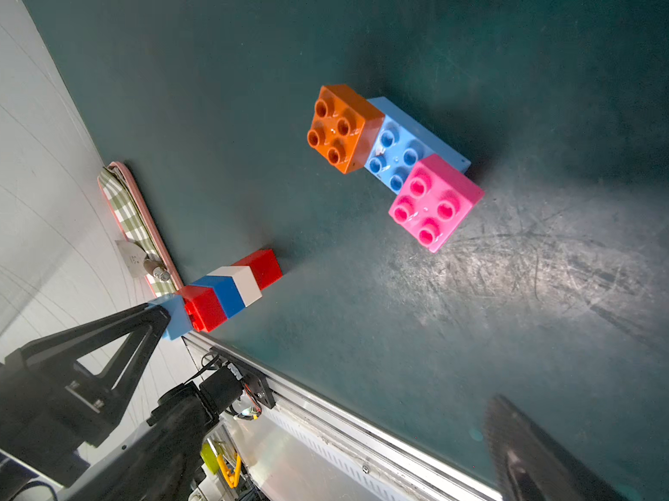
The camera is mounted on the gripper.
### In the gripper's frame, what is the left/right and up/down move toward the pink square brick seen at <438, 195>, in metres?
right: 0.048; up: 0.050

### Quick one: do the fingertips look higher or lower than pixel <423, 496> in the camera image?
higher

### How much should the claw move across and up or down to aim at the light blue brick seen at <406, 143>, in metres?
right: 0.038; up: 0.068

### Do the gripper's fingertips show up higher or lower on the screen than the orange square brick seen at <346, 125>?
lower

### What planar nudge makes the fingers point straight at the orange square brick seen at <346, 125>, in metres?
right: 0.005; up: 0.076

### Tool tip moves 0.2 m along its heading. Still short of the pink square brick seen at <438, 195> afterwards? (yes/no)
no

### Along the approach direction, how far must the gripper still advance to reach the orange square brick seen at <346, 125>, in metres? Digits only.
0.102

